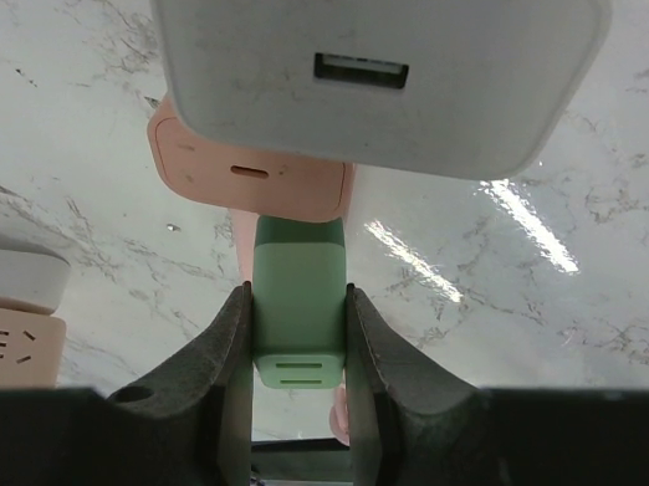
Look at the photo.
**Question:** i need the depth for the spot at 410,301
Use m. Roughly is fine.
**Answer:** 0.27 m.

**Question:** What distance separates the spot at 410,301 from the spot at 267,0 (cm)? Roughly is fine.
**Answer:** 22 cm.

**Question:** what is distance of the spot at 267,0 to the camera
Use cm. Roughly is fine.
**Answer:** 6 cm.

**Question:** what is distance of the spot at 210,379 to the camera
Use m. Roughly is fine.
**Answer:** 0.08 m.

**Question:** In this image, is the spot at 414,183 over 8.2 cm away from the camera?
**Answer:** Yes.

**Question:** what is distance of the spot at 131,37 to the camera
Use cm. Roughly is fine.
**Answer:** 16 cm.

